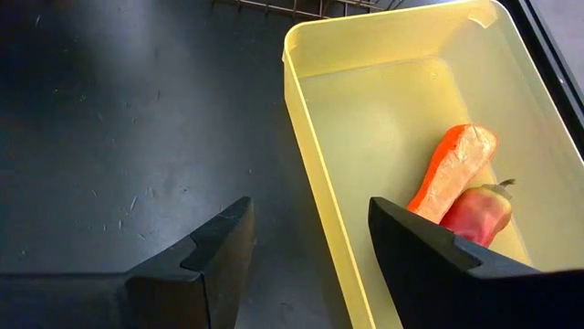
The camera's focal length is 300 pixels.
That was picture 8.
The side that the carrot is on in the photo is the right.
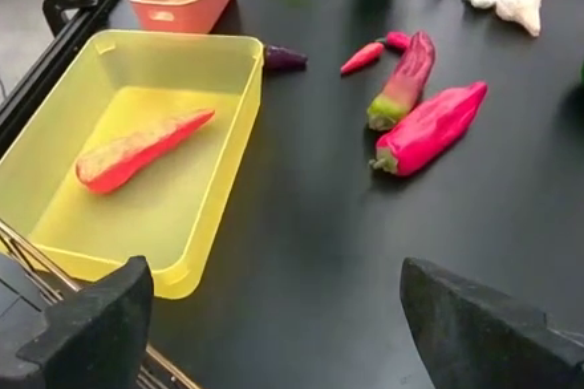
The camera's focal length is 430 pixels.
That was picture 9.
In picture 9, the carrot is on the left.
